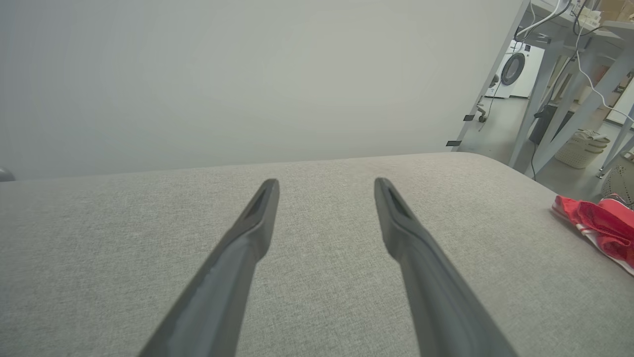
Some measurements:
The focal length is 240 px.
From the surface at [351, 18] to the pale wall at [247, 74] it is 24.6 cm.
The estimated depth of the pale wall at [247, 74] from the camera is 49.8 cm.
The picture puts the surface at [499, 172] at a depth of 48.8 cm.
